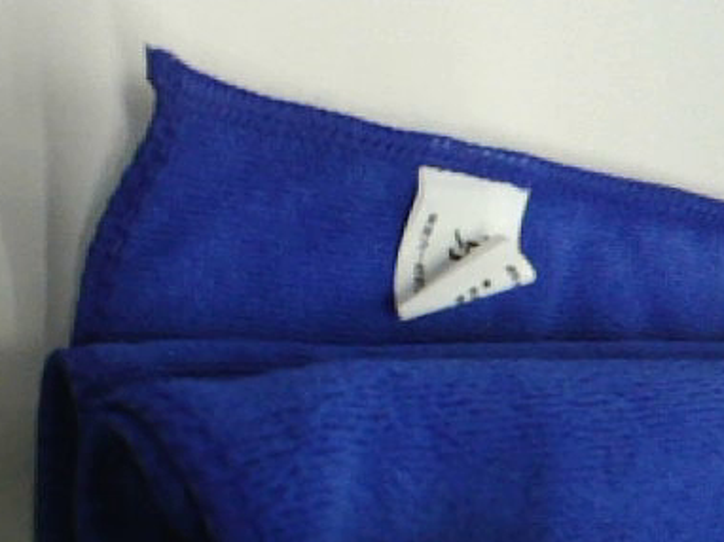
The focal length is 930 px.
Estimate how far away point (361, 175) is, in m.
0.157
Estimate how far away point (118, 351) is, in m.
0.128
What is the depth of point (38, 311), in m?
0.140
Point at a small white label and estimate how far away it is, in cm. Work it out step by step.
Location: (459, 243)
Endpoints: (400, 242), (520, 242)
Span in pixels = 520 - 400 = 120 px
Real span ~ 2.1 cm
Depth = focal length * real span / span in pixels = 930 * 2.1 / 120 = 16.3 cm
